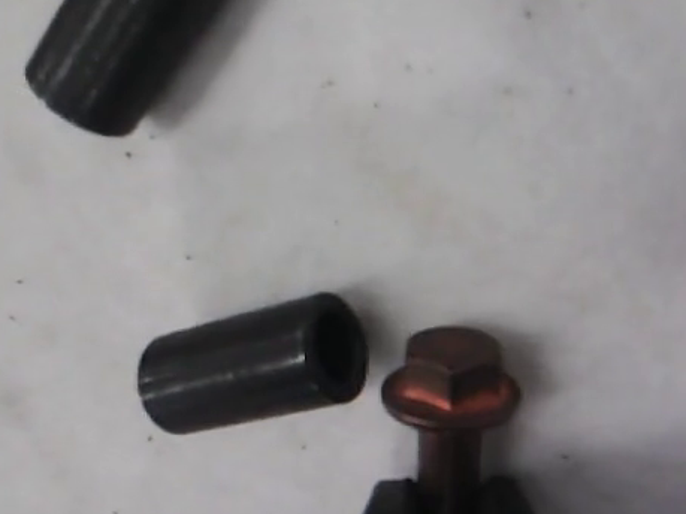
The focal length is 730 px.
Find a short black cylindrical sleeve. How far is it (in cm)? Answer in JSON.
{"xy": [253, 378], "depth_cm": 9.8}
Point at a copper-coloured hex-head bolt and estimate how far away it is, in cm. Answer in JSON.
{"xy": [449, 386], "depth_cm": 9.3}
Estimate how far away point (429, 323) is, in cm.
10.8
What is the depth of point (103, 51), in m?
0.098
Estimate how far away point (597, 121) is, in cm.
9.5
